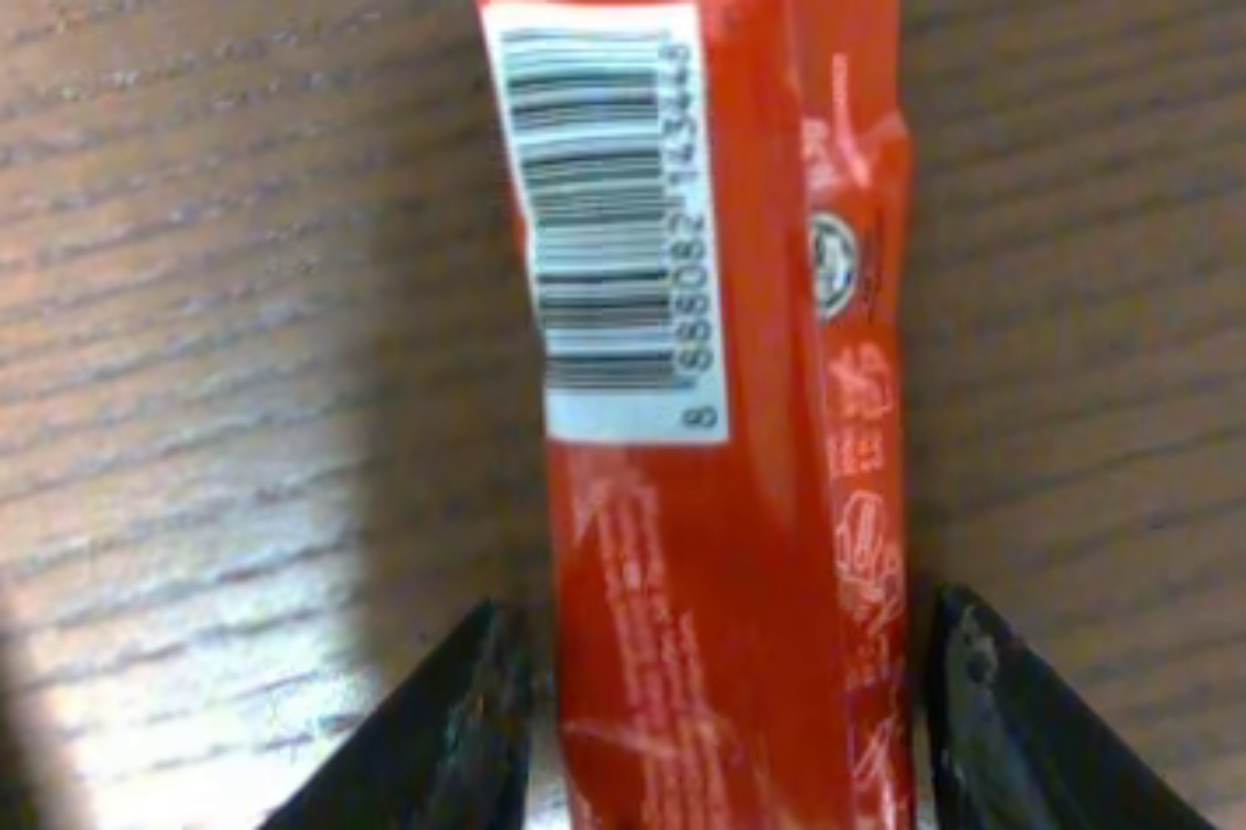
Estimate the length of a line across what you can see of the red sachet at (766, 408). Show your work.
True size ≈ 2.7 cm
Edge pixels: (546, 419), (899, 402)
Size in pixels = √((899 − 546)² + (419 − 402)²) = 353 px
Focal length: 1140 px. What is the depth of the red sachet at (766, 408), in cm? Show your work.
Distance from the camera = focal length × true size ÷ size in pixels = 1140 × 2.7 ÷ 353 = 8.7 cm
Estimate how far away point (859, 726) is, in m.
0.085
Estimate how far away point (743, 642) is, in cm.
8.4
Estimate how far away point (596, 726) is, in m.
0.087
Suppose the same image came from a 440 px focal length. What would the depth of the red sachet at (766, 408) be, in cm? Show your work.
Distance from the camera = focal length × true size ÷ size in pixels = 440 × 2.7 ÷ 353 = 3.4 cm
